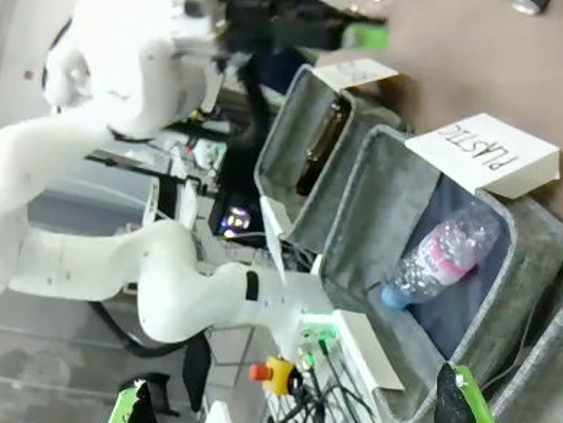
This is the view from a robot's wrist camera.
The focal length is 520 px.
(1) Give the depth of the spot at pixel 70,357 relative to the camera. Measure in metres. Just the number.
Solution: 3.593
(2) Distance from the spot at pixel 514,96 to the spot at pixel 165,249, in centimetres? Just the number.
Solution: 61.6
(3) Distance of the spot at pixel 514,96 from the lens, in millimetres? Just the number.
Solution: 532
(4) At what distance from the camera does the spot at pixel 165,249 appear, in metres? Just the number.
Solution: 0.899
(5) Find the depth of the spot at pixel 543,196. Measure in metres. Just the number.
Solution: 0.471
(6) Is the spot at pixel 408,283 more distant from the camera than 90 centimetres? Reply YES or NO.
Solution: NO
